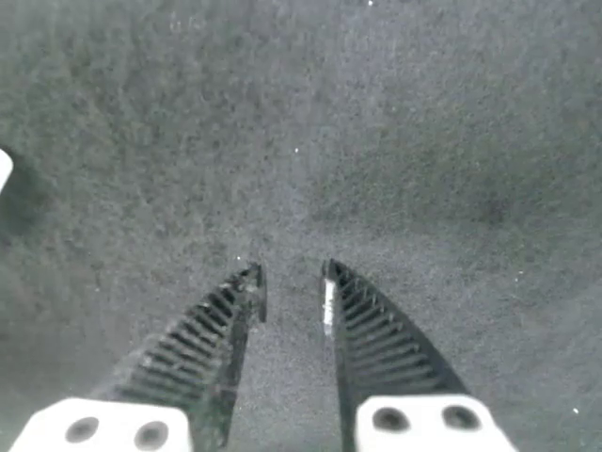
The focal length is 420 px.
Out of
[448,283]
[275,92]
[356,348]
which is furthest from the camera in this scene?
[448,283]

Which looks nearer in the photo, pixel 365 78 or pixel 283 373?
pixel 365 78

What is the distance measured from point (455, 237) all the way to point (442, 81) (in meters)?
0.049

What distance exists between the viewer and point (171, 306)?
0.156m

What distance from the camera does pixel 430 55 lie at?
0.112m

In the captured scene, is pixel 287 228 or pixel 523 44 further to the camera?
pixel 287 228

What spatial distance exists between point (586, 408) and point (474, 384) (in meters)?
0.049

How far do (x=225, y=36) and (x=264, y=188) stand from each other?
44 mm

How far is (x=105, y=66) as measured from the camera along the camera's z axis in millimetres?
117

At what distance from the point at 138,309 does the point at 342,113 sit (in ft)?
0.336

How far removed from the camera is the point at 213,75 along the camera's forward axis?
0.117 metres

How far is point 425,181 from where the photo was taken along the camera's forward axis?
0.128 metres

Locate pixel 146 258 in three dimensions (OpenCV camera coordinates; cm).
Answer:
(-5.6, 1.1, 14.6)

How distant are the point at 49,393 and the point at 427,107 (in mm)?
189

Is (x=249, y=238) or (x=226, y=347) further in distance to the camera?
(x=249, y=238)

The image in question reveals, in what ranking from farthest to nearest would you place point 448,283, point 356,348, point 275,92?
1. point 448,283
2. point 275,92
3. point 356,348

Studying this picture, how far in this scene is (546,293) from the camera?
145 millimetres

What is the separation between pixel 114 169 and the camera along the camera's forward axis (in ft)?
0.430

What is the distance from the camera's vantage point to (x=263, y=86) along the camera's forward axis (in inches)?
4.62

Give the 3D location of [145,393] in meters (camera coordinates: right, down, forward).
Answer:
(-0.033, 0.034, 0.087)

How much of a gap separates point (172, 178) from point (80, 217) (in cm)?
3.6

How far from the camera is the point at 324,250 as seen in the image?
5.57 inches

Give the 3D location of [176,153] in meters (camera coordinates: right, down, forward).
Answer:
(-0.040, -0.022, 0.128)
